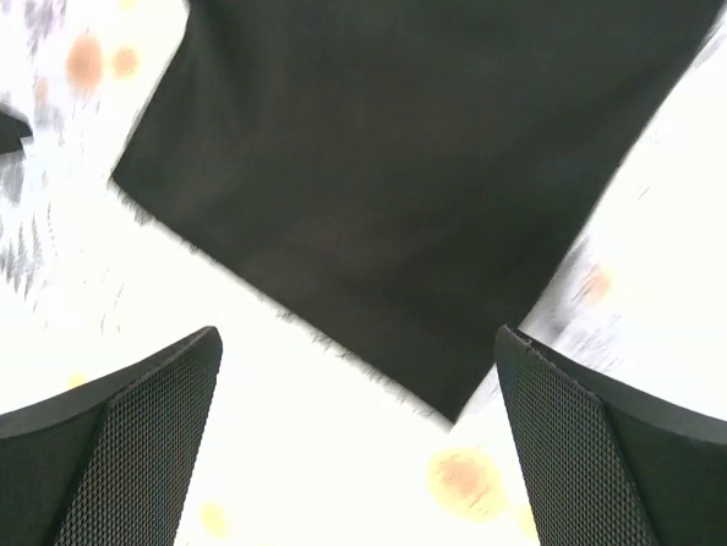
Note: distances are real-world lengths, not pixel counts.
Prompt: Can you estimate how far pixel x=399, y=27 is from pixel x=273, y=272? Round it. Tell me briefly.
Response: 15 centimetres or so.

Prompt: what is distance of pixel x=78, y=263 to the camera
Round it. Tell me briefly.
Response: 35 centimetres, roughly.

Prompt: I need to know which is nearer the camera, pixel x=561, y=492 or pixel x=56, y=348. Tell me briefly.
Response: Pixel x=561, y=492, by the look of it.

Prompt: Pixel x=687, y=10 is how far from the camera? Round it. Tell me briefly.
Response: 19 centimetres, roughly.

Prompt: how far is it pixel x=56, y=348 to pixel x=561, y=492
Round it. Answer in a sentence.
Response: My estimate is 38 centimetres.

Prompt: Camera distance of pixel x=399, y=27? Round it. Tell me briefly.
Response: Roughly 24 centimetres from the viewpoint.

